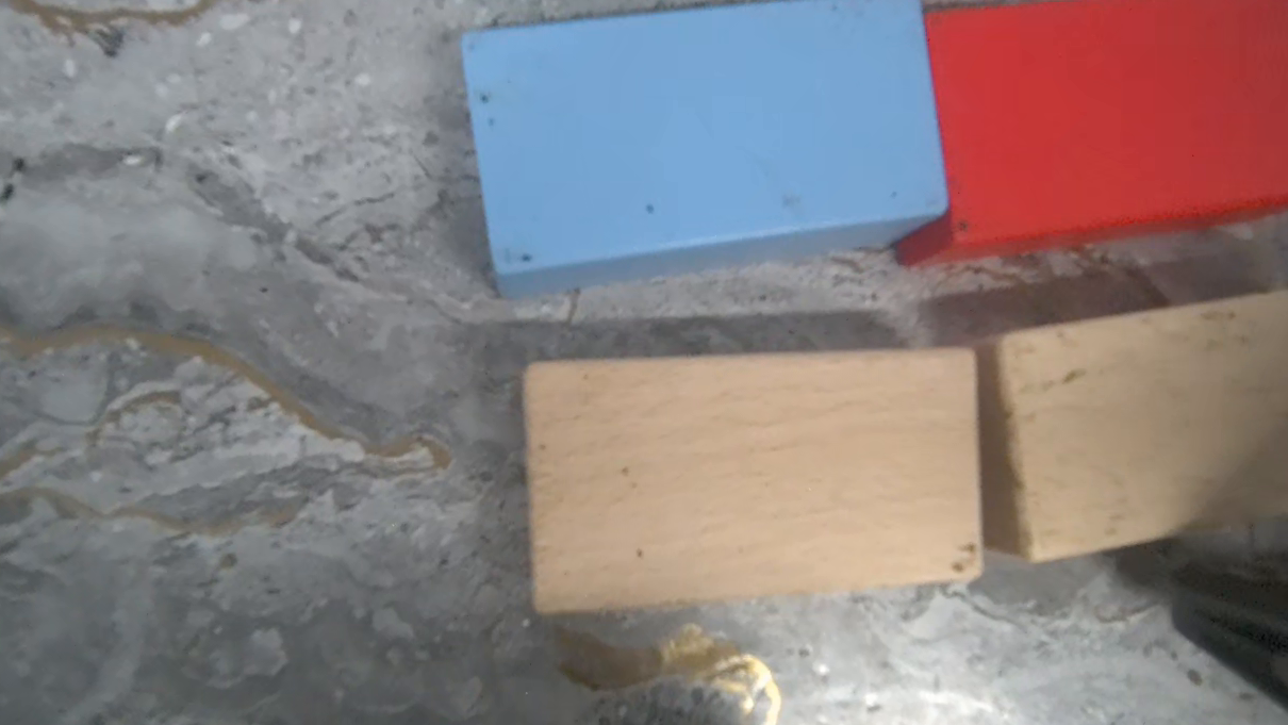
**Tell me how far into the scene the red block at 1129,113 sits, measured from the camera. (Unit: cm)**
about 9.6cm

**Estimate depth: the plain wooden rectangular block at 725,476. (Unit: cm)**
about 9.0cm

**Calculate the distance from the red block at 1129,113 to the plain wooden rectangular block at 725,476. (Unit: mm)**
about 72mm

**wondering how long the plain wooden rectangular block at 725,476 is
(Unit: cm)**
about 5.8cm

